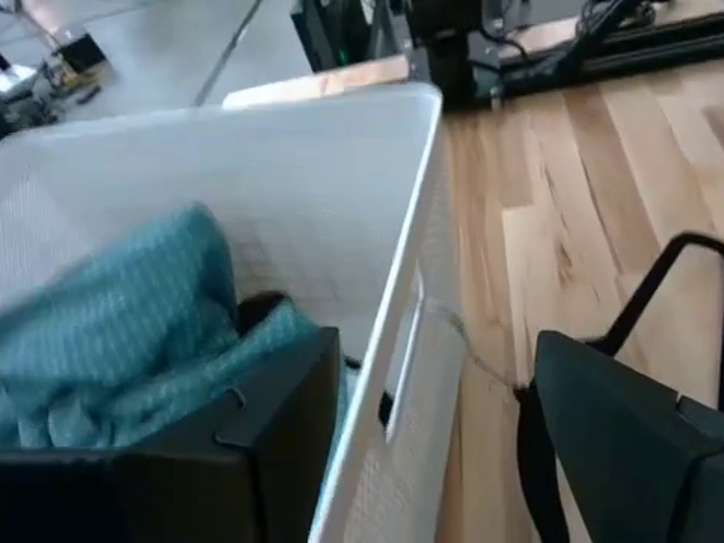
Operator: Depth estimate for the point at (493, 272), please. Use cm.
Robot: Looks like 46.1 cm.
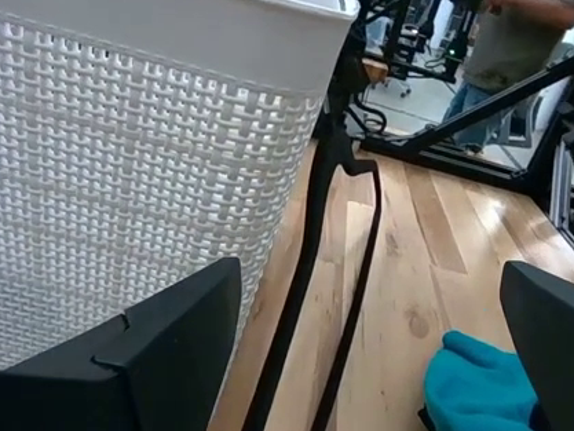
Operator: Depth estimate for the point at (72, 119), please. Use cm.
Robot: Looks like 15.6 cm.
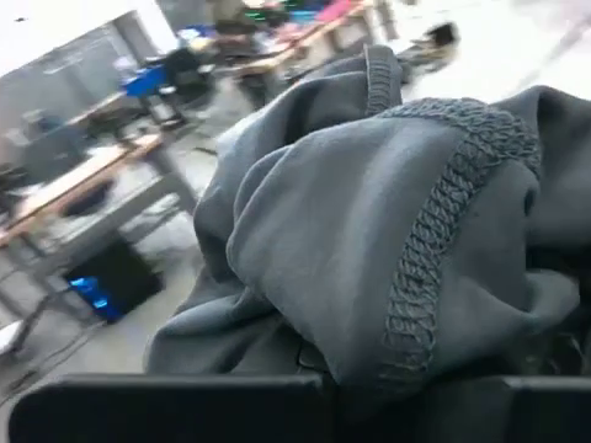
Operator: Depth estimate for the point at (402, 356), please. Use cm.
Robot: Looks like 6.3 cm.
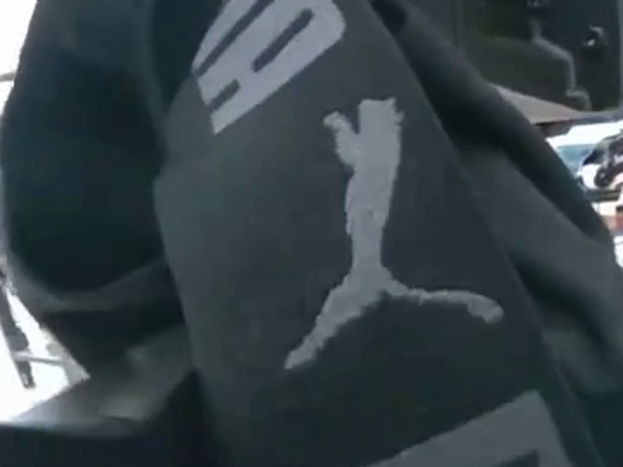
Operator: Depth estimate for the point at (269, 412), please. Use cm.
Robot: Looks like 7.1 cm.
